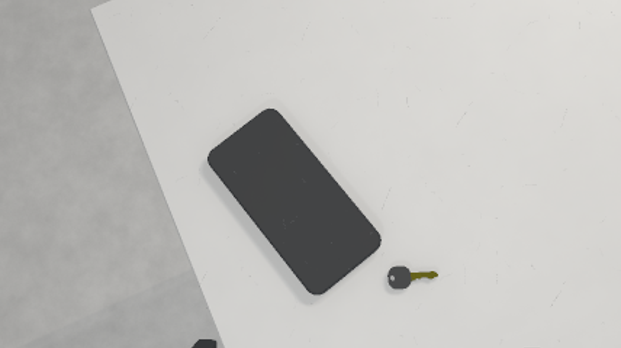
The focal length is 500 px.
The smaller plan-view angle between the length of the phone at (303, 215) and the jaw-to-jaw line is 50°.
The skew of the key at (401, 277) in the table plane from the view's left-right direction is 3°.
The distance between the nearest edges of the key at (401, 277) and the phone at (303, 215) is 0.7 in.
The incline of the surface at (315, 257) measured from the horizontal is 0°.
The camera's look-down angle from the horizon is 75°.
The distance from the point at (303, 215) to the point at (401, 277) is 3.8 in.
